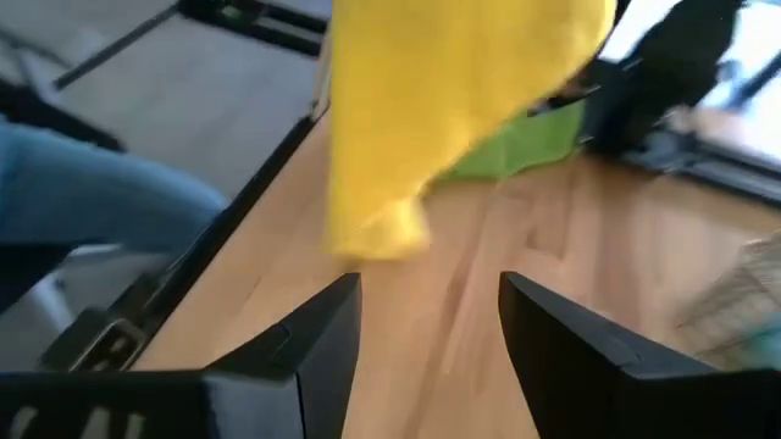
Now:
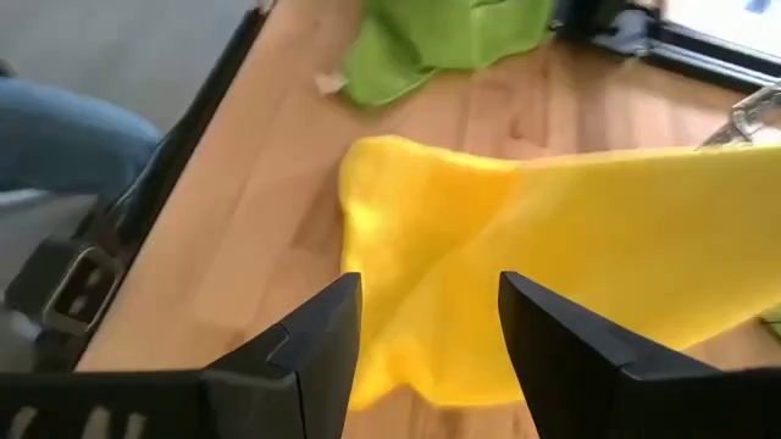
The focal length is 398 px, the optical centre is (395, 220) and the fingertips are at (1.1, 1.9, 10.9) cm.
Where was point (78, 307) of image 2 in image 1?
[99, 369]
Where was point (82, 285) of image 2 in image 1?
[107, 350]
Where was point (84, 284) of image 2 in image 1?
[109, 349]
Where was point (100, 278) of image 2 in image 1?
[124, 345]
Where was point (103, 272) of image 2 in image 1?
[127, 340]
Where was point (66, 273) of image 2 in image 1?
[95, 339]
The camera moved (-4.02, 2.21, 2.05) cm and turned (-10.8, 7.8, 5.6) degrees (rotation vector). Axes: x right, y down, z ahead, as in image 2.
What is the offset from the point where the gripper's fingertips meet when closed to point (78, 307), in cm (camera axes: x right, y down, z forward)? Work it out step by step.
In image 1: (99, 369)
Lens distortion: small
Corrected for the turn = (99, 369) rotated by (10.8, -7.8, -5.6) degrees = (41, 332)
Disparity in x = 41 − 78 = -37 px
Pixels from centre = 41 − 395 = -354 px
Depth = (focal length × move right − pixels from centre × move ahead) ÷ disparity = (398 × (-4.02) − (-354) × 2.05) ÷ (-37) = (-1599.96 − (-725.7)) ÷ (-37) = -874.26 ÷ (-37) = 23.6 cm
Right of the camera ≈ -19.1 cm
Down from the camera ≈ 5.2 cm
Offset = (right, down, depth) − fingertips = (-19.1, 5.2, 23.6) − (1.1, 1.9, 10.9) = (-20.2, 3.3, 12.7) cm
Is that point where the fingertips would close? no
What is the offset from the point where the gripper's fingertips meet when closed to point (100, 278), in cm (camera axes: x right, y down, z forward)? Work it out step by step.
In image 1: (124, 345)
Lens distortion: small
Corrected for the turn = (124, 345) rotated by (10.8, -7.8, -5.6) degrees = (64, 305)
Disparity in x = 64 − 100 = -36 px
Pixels from centre = 64 − 395 = -331 px
Depth = (focal length × move right − pixels from centre × move ahead) ÷ disparity = (398 × (-4.02) − (-331) × 2.05) ÷ (-36) = (-1599.96 − (-678.55)) ÷ (-36) = -921.41 ÷ (-36) = 25.6 cm
Right of the camera ≈ -19.3 cm
Down from the camera ≈ 3.8 cm
Offset = (right, down, depth) − fingertips = (-19.3, 3.8, 25.6) − (1.1, 1.9, 10.9) = (-20.4, 1.9, 14.7) cm
Is that point where the fingertips would close? no
